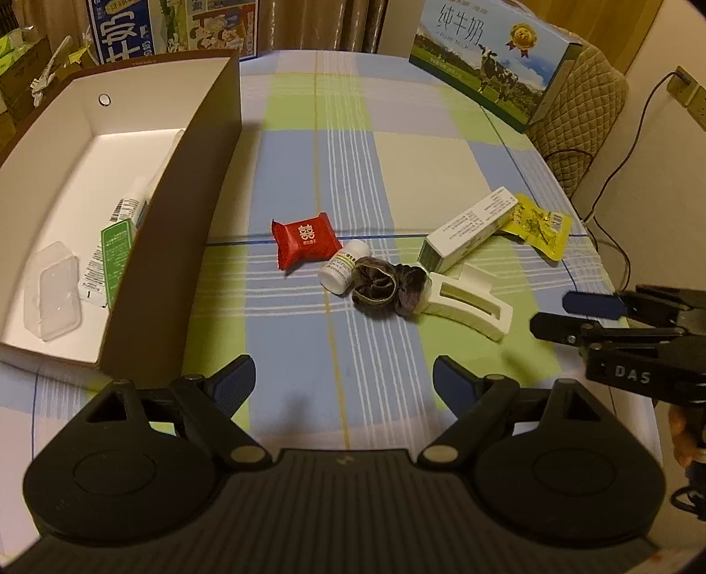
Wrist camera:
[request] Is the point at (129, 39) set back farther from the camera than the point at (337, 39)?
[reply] No
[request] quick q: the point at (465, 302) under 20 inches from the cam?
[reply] Yes
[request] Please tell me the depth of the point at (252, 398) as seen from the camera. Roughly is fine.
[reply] 9 inches
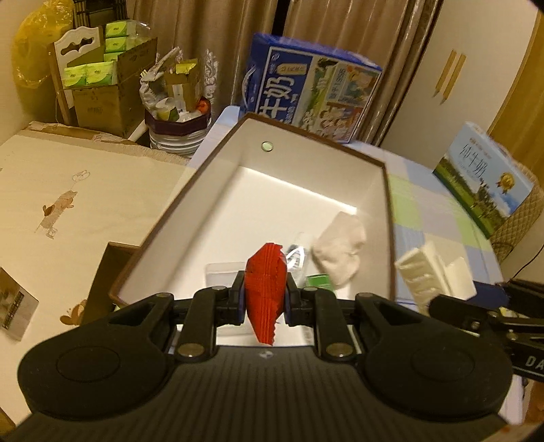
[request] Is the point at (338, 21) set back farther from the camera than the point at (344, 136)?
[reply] Yes
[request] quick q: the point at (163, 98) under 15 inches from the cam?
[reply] No
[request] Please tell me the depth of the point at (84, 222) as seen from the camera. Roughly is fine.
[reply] 24 inches
